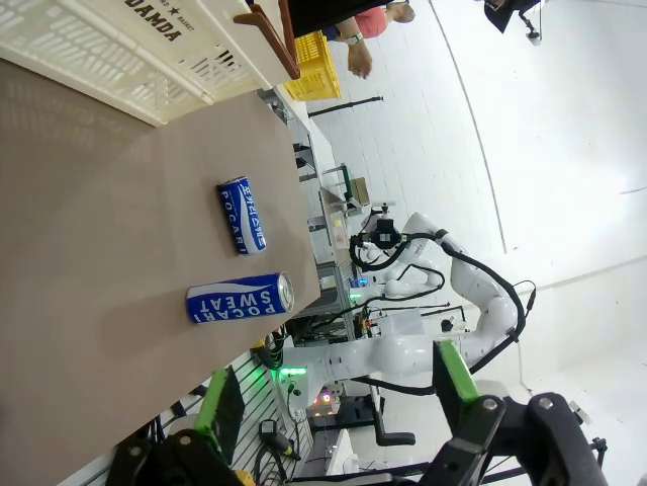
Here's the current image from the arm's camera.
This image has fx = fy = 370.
Operator: The can @ x=257, y=296 and the bright yellow basket: which one is nearer to the camera? Answer in a sentence.
Robot: That's the can.
Operator: How far apart are the bright yellow basket @ x=317, y=83 and the can @ x=257, y=296 in real space, point to point? Tell me briefly.
Robot: Close to 1.115 m.
Operator: how wide would u say the can @ x=257, y=296 is
Tell me briefly.
Robot: Around 0.049 m, I'd say.
